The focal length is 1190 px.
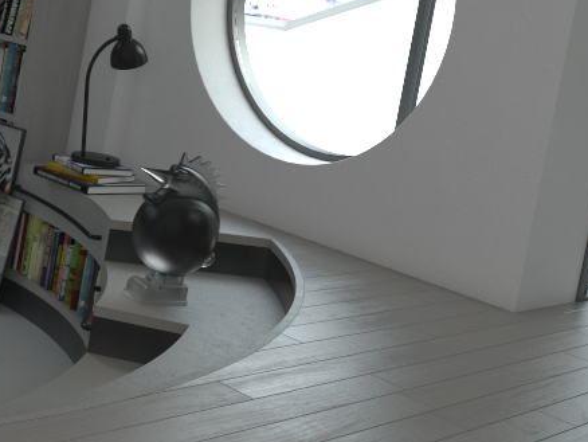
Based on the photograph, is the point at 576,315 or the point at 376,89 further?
the point at 376,89

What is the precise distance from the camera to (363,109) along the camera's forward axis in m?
25.1

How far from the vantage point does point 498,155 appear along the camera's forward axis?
15.2ft

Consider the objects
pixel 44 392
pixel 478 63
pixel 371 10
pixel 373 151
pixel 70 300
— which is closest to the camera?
pixel 44 392

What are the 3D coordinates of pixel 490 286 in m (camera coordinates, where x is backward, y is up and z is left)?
(-4.70, -0.25, -0.76)

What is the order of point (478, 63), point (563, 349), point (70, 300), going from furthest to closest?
point (70, 300)
point (478, 63)
point (563, 349)

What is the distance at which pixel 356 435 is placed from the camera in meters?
3.02

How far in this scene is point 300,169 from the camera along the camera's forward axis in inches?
207

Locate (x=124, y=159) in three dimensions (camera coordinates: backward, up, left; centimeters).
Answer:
(-595, 31, 85)

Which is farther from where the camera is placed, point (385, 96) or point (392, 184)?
point (385, 96)

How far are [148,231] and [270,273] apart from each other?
0.84 metres

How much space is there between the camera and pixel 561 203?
4.73 metres

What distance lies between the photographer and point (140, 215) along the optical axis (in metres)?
4.39

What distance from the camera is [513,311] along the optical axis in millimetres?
4637

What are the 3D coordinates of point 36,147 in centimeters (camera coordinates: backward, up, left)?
(-586, 36, 128)

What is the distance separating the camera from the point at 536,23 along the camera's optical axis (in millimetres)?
4522

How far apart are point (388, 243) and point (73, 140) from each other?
188cm

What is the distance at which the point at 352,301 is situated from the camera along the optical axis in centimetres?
432

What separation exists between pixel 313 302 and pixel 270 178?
127 cm

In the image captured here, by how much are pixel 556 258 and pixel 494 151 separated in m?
0.51

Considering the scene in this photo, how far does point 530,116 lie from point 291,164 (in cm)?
117

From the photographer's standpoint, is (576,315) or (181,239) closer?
(181,239)

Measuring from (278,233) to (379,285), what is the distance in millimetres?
752
